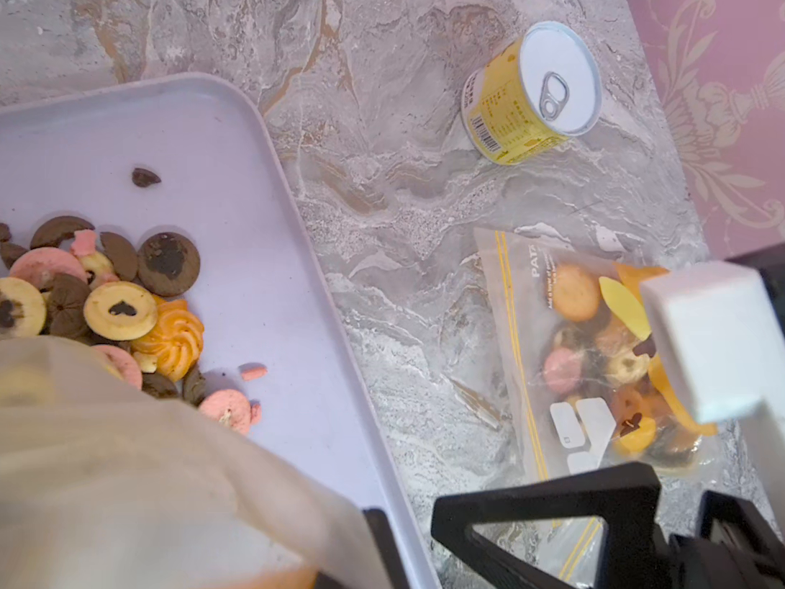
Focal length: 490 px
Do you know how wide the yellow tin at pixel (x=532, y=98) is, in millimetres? 94
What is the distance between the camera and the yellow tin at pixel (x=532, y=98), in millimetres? 310
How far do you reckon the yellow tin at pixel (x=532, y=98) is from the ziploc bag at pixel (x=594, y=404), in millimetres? 202
